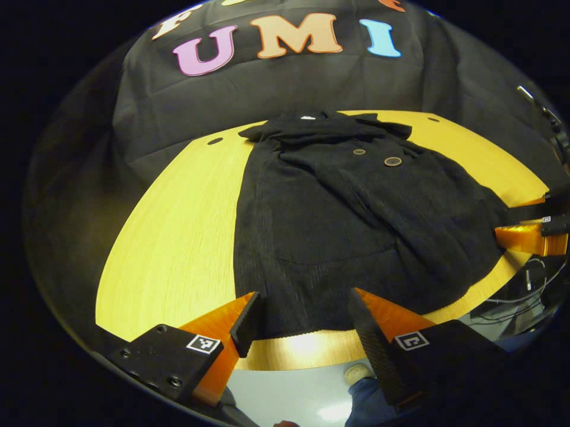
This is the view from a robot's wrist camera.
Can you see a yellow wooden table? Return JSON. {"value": true}
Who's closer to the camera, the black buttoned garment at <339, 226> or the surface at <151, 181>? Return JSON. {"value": "black buttoned garment at <339, 226>"}
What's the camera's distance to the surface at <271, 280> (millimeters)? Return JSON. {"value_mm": 145}
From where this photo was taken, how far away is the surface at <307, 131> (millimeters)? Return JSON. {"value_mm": 300}
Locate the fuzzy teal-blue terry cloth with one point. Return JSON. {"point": null}
